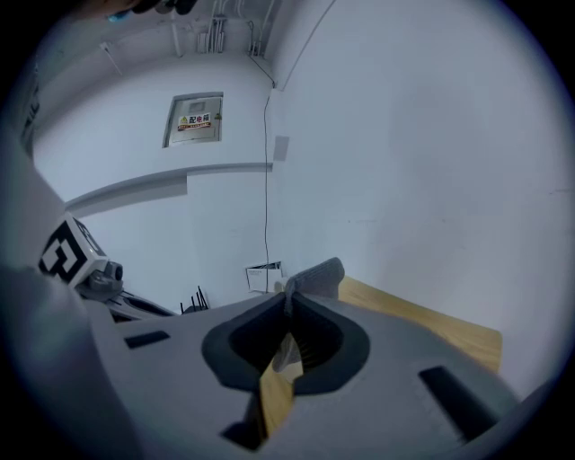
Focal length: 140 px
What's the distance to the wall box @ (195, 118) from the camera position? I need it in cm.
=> 80.9 cm.
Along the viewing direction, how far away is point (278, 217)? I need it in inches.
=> 42.6 in.
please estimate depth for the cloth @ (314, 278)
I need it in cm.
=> 12.1 cm.
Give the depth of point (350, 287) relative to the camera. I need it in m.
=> 0.466 m.
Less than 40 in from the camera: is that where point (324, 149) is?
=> Yes.
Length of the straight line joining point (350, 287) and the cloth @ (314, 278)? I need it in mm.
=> 450 mm.
